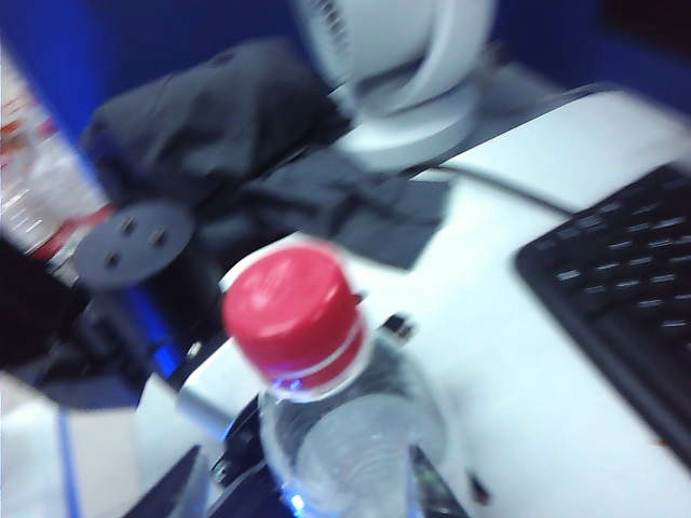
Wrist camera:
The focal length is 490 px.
Between the surface at (56, 113) and the surface at (488, 492), which is further from where the shot was taken?
[a] the surface at (56, 113)
[b] the surface at (488, 492)
Answer:
[a] the surface at (56, 113)
Between the surface at (356, 332) and the surface at (385, 157), which is further from where the shot was taken?
[a] the surface at (385, 157)
[b] the surface at (356, 332)
Answer:
[a] the surface at (385, 157)
Between the surface at (176, 327) and the surface at (424, 243), which is further from where the shot was taken?
[a] the surface at (176, 327)
[b] the surface at (424, 243)
Answer:
[b] the surface at (424, 243)
Give the 3D distance separating the surface at (424, 243) and the surface at (56, 113).
[a] 23.7 inches
[b] 50.1 inches
[c] 16.3 inches
[d] 34.5 inches
Answer:
[c] 16.3 inches
Camera distance of the surface at (247, 146)?
[a] 32.6 inches
[b] 57.6 inches
[c] 18.5 inches
Answer:
[c] 18.5 inches
Estimate, in the real 3D scene, the distance from the surface at (247, 146) to the surface at (176, 327).
[a] 23.5 inches
[b] 15.7 inches
[c] 10.4 inches
[d] 35.4 inches
Answer:
[c] 10.4 inches
The surface at (356, 332) from the surface at (488, 492), distance?
[a] 2.6 inches
[b] 8.9 inches
[c] 3.9 inches
[d] 5.9 inches
Answer:
[b] 8.9 inches
